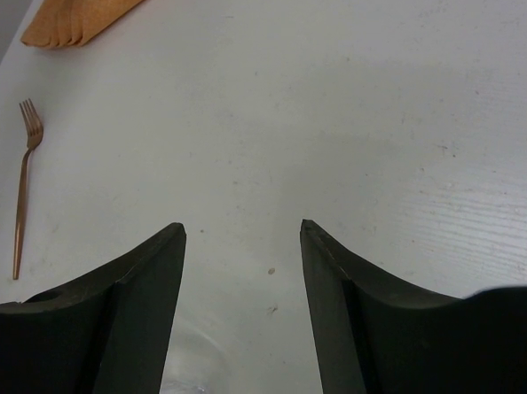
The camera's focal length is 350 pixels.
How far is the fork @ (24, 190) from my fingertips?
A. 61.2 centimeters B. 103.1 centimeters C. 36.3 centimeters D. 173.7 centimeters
C. 36.3 centimeters
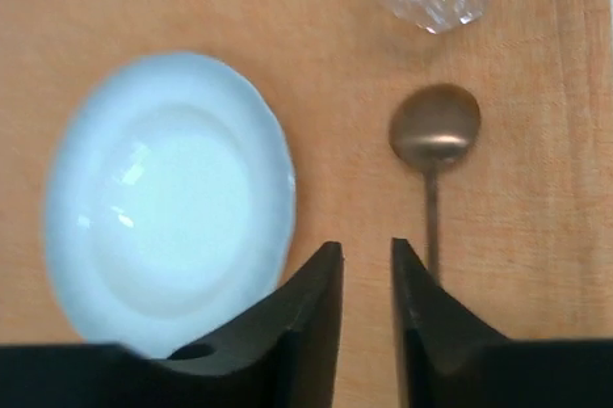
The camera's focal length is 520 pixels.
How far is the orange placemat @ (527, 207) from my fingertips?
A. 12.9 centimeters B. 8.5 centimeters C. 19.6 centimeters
A. 12.9 centimeters
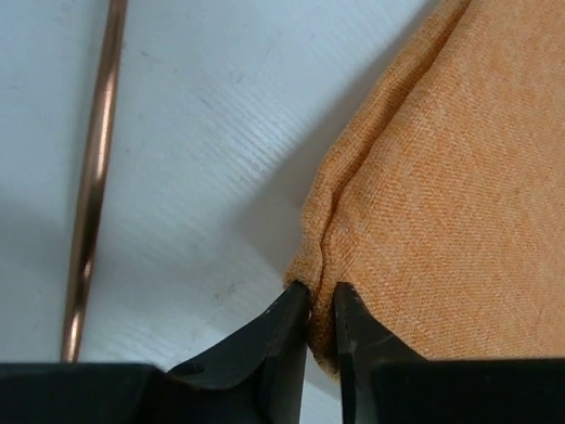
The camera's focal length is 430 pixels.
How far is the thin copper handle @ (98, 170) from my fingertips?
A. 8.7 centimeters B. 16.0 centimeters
A. 8.7 centimeters
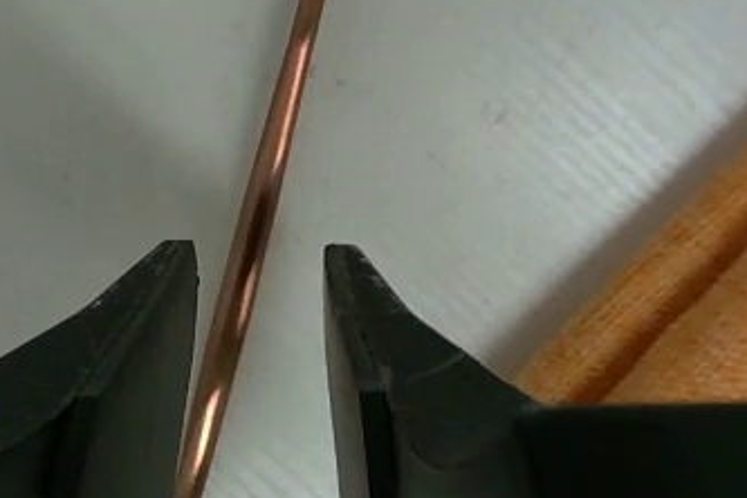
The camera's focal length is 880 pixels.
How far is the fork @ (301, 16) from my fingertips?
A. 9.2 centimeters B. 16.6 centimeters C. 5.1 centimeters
C. 5.1 centimeters
